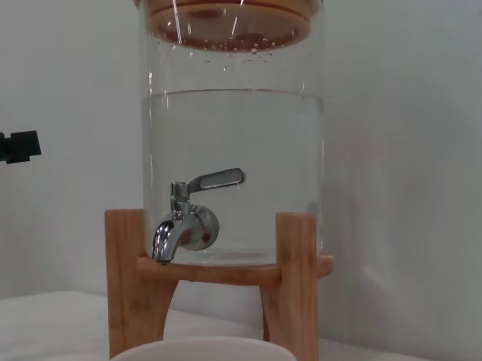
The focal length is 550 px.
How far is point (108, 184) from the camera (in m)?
0.808
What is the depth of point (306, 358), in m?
0.396
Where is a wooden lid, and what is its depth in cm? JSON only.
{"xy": [228, 25], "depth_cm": 39.8}
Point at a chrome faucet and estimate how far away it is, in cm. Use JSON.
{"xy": [190, 227], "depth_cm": 38.5}
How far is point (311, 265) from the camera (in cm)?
38.8
